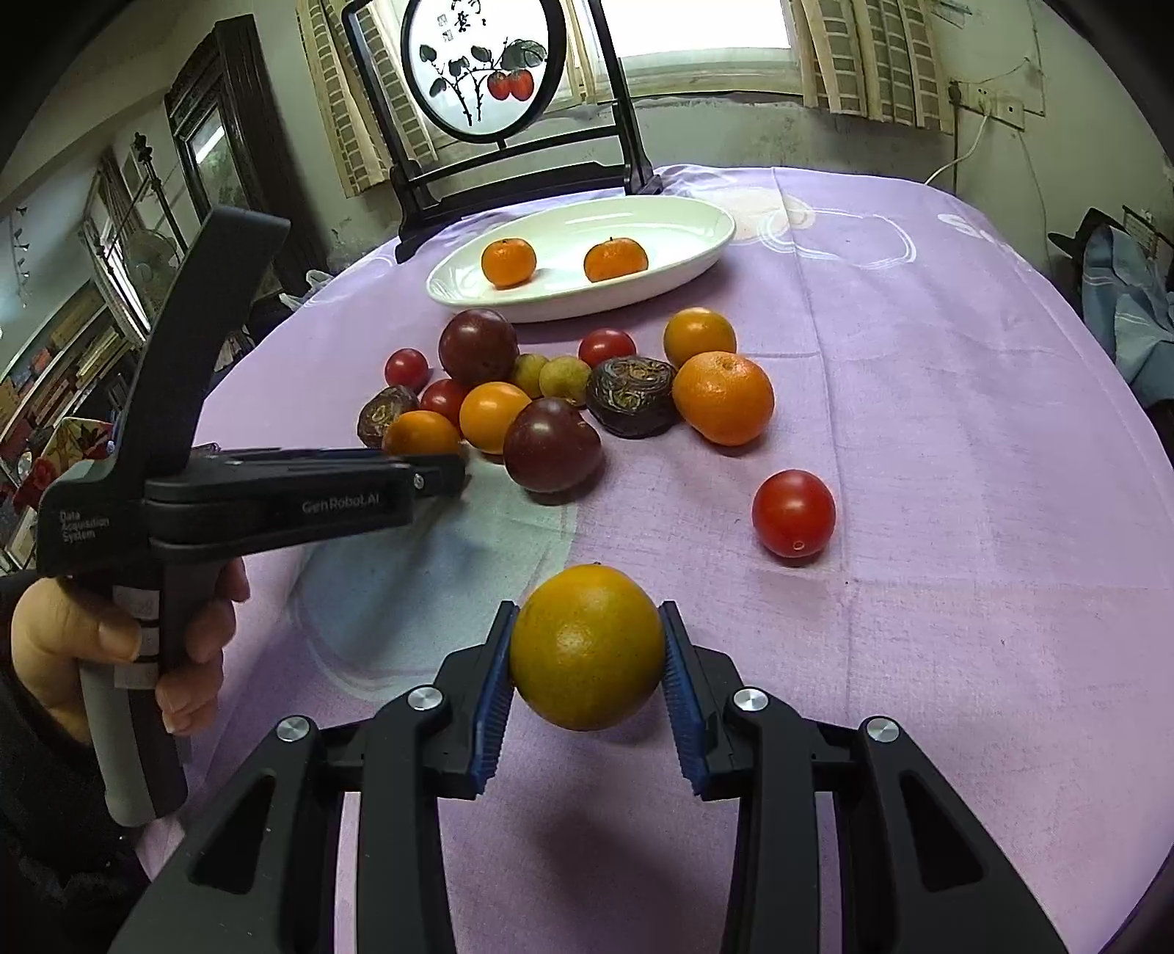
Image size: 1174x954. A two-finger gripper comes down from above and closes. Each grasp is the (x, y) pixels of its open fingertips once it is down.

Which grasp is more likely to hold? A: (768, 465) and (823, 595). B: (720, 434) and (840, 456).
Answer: A

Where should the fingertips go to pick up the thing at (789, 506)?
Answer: [[724, 509], [860, 542]]

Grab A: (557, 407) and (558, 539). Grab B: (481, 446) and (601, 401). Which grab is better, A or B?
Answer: A

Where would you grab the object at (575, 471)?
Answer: [[491, 491], [623, 438]]

